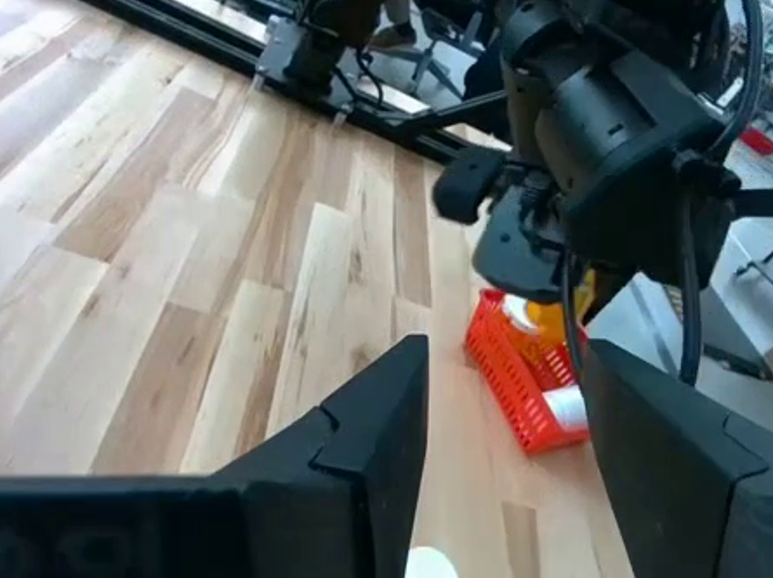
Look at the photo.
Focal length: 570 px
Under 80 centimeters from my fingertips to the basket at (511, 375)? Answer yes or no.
yes
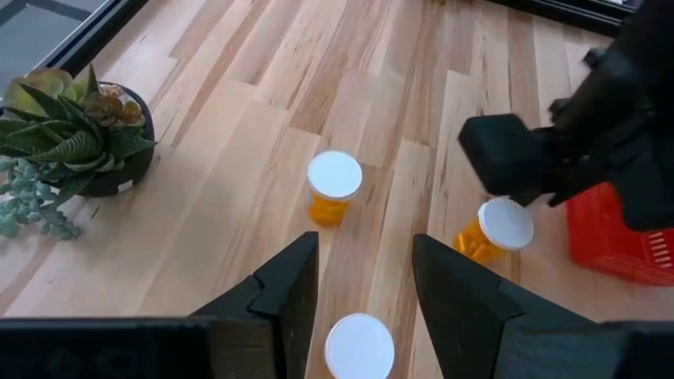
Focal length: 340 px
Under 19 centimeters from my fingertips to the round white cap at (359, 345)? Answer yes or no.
yes
